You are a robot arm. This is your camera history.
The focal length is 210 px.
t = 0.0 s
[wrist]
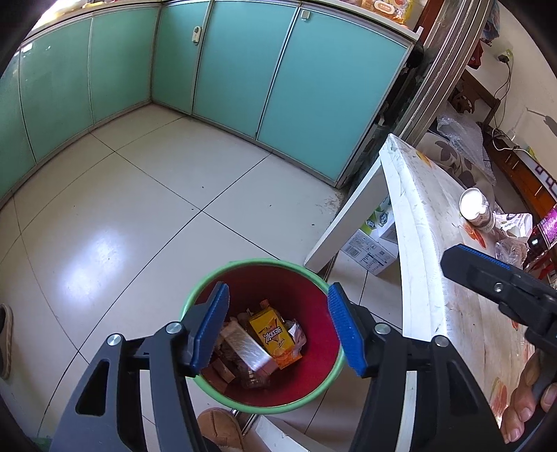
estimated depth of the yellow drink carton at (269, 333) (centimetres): 39.5
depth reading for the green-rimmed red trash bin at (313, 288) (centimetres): 34.6
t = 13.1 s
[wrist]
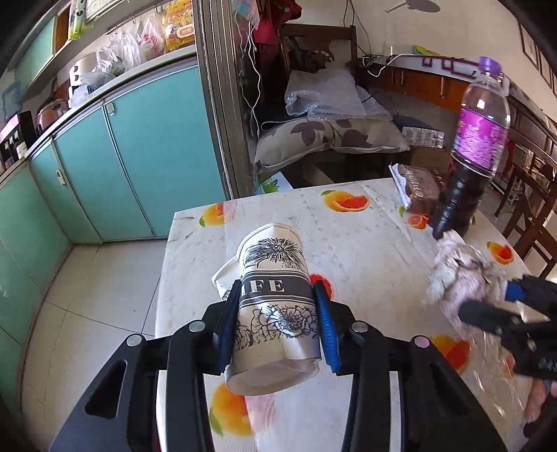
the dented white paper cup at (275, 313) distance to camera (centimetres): 8.8
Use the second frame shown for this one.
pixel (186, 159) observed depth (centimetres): 65.8
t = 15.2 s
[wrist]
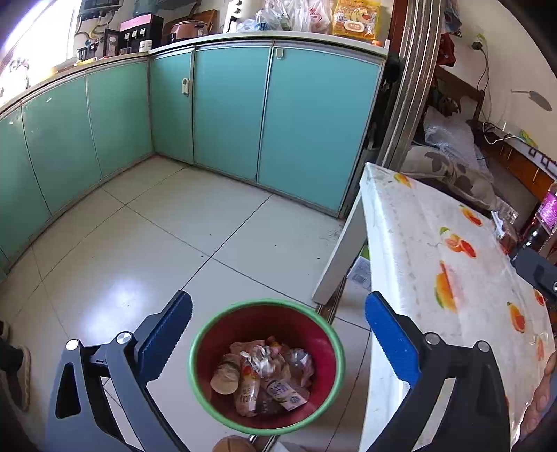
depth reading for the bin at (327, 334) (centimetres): 32.0
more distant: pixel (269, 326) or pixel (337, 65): pixel (337, 65)
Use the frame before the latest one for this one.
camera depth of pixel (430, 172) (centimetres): 30.6
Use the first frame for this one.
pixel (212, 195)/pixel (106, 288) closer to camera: pixel (106, 288)
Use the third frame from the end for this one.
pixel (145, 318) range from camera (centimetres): 43.0
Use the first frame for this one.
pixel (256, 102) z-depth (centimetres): 79.6
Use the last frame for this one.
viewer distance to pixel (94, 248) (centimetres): 64.5
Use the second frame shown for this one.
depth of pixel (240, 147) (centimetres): 41.3
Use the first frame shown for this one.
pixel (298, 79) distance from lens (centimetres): 65.8
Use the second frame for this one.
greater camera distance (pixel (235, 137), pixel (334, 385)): pixel (235, 137)
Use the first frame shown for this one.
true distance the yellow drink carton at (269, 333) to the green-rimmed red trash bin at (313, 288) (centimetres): 14.1
